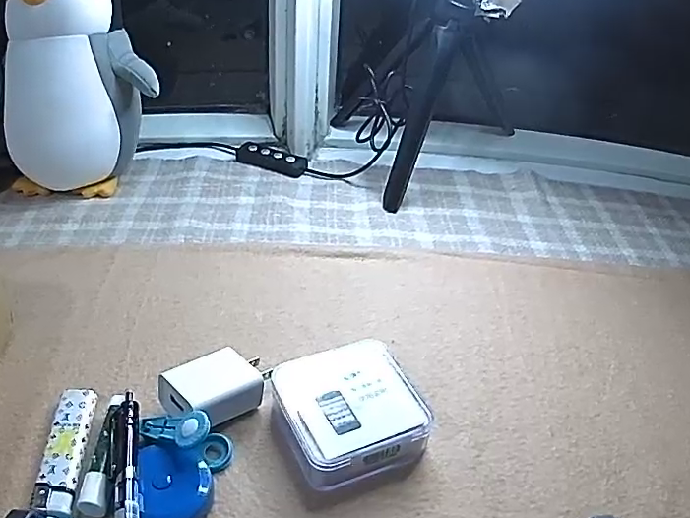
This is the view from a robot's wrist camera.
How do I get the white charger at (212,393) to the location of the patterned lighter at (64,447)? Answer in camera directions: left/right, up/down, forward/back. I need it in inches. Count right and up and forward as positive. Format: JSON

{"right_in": -3.2, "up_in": -1.2, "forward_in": -0.3}

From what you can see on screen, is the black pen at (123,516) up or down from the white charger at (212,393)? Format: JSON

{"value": "down"}

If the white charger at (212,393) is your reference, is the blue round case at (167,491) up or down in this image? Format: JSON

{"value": "down"}

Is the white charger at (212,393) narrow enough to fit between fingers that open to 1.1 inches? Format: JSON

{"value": false}

